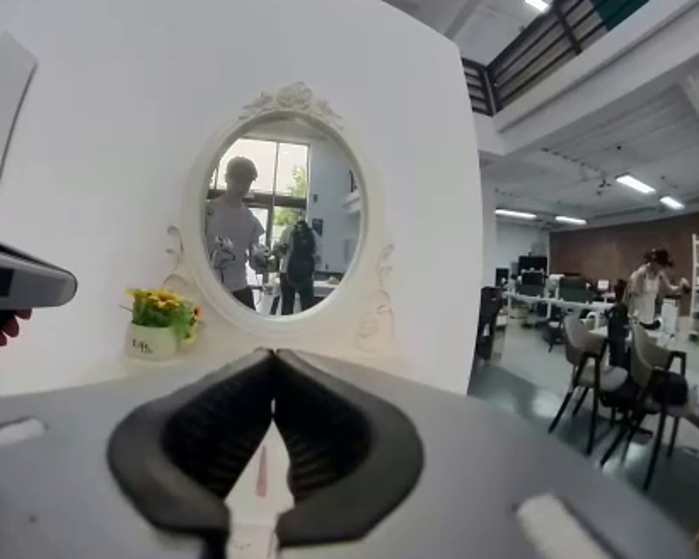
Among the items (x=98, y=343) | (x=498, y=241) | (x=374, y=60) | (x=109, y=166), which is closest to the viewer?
(x=109, y=166)

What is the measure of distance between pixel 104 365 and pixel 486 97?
408.2 centimetres

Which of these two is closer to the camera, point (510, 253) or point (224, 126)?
point (224, 126)

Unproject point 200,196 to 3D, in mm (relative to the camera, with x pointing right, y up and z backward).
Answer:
(-375, 204, -553)

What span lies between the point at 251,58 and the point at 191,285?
0.700 m

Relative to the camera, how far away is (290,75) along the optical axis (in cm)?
59.6

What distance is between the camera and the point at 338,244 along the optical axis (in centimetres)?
73.2

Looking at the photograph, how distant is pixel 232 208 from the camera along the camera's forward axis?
61.5cm

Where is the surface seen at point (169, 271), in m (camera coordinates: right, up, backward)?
(-0.453, 0.003, -0.555)

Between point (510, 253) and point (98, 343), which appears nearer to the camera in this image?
point (98, 343)

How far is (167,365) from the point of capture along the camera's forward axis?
1.566 feet

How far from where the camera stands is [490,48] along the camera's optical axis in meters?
3.167

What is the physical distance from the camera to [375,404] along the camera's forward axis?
0.252 ft

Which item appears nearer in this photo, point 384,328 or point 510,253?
point 384,328

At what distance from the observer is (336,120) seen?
2.112ft

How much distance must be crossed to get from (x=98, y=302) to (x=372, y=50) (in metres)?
1.234

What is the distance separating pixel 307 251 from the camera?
706 millimetres

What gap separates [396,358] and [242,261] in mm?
520

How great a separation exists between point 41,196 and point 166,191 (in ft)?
1.584

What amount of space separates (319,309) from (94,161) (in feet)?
2.618

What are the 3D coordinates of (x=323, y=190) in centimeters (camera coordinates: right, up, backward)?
(-6.8, 25.2, -70.1)

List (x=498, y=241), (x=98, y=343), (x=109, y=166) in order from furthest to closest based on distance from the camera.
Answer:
(x=498, y=241), (x=98, y=343), (x=109, y=166)

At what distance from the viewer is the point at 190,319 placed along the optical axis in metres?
0.539
